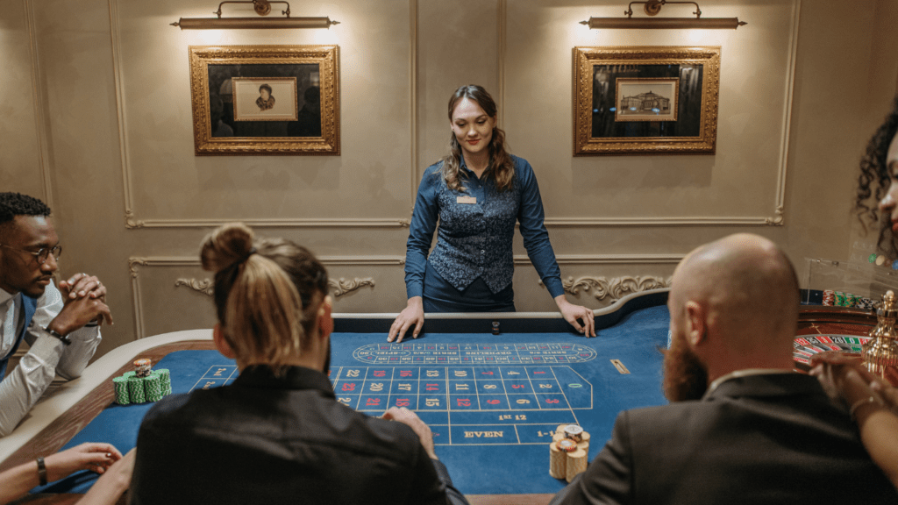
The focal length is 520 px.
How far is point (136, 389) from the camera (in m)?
1.633
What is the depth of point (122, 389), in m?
1.625
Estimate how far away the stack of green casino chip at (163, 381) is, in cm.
169.4
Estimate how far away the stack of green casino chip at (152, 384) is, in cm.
164.1
